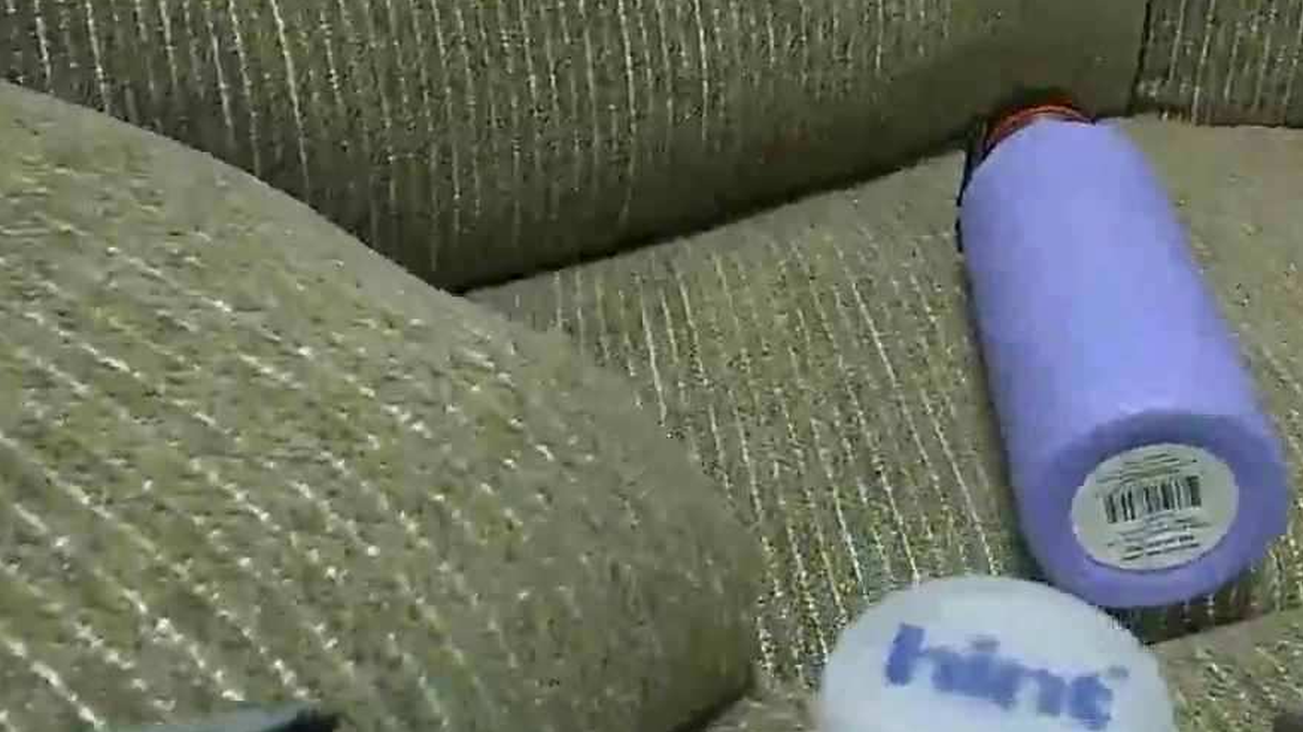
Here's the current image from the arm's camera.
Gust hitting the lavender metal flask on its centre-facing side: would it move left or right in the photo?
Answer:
Right
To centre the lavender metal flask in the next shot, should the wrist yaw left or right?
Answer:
Right
